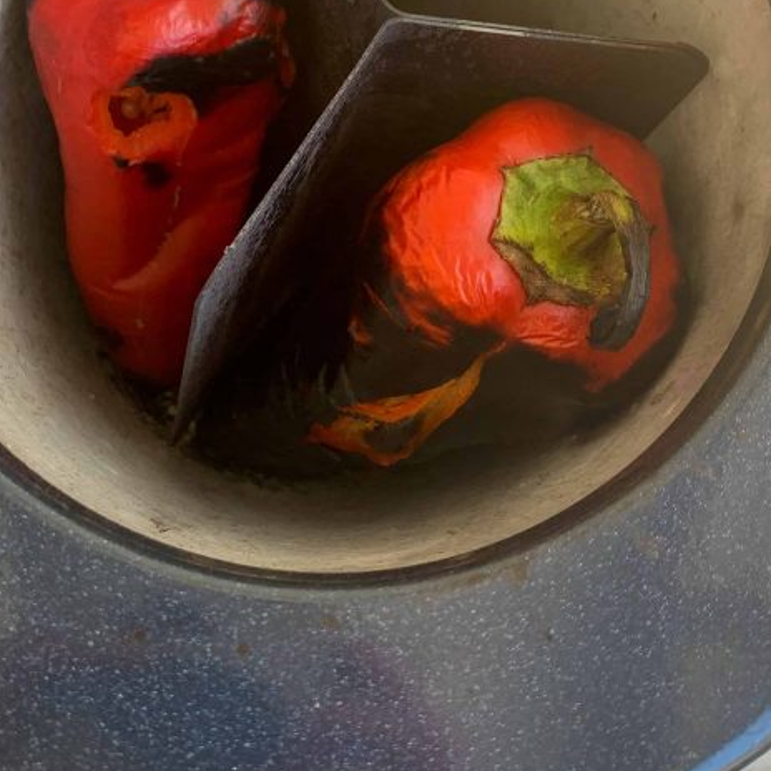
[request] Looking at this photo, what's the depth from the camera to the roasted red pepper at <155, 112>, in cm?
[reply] 45.1 cm
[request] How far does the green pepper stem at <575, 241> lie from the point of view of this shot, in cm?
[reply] 41.5 cm
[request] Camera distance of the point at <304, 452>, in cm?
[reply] 46.8 cm
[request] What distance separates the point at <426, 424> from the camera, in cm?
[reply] 44.9 cm
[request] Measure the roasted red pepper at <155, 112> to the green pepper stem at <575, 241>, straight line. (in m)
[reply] 0.092 m
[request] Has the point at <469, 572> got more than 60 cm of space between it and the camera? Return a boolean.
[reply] false
